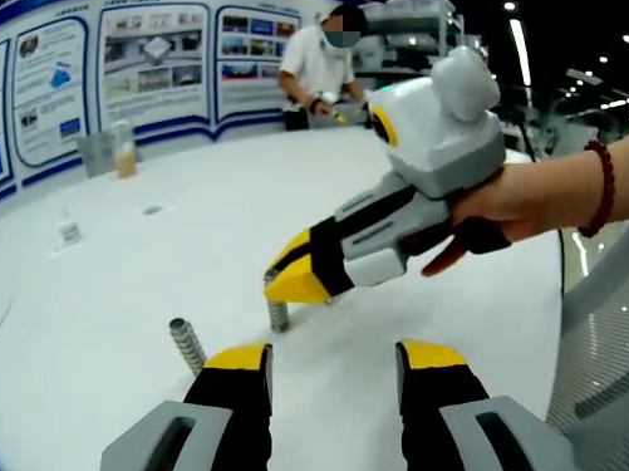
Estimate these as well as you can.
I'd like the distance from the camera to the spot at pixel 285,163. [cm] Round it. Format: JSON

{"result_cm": 70}

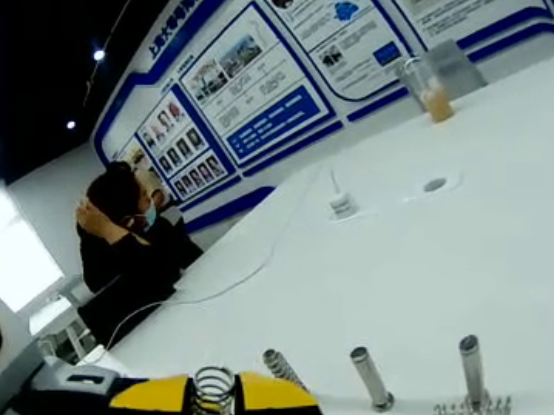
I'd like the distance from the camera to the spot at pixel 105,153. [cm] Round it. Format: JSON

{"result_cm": 436}

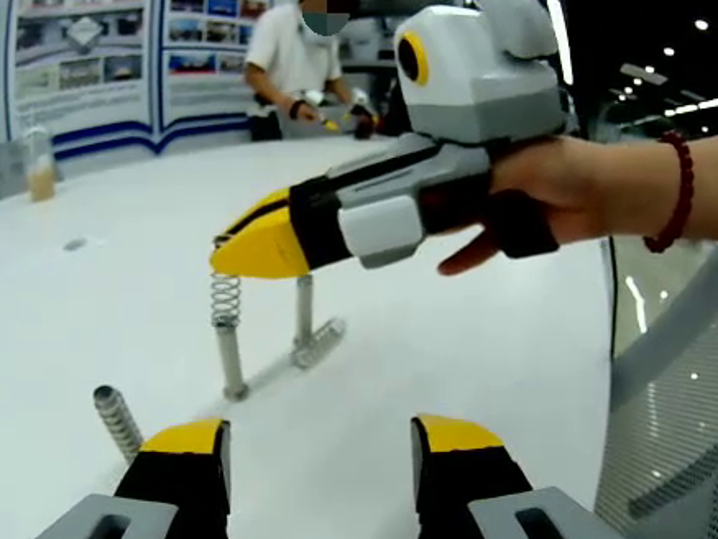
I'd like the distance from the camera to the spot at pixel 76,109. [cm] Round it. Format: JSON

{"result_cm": 134}

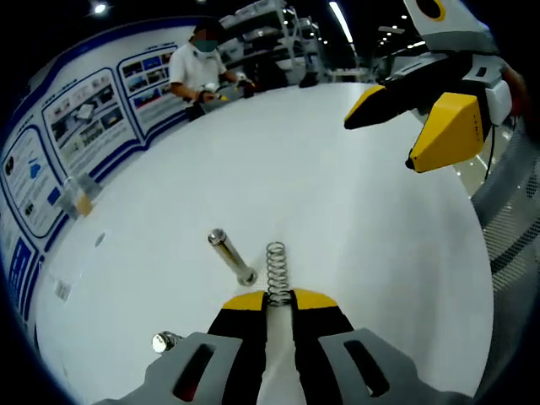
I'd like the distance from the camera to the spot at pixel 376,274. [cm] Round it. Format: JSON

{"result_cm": 11}

